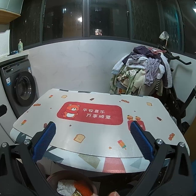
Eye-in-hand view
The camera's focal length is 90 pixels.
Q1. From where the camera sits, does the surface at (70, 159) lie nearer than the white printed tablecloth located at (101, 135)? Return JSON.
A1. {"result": true}

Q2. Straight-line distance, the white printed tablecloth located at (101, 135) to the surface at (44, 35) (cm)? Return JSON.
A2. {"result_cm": 163}

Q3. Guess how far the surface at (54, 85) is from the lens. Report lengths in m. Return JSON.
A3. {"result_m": 1.34}

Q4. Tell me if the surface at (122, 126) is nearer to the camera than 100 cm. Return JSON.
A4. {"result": true}

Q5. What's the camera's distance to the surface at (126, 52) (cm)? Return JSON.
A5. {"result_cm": 122}

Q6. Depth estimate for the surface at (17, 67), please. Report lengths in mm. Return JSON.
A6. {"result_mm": 774}

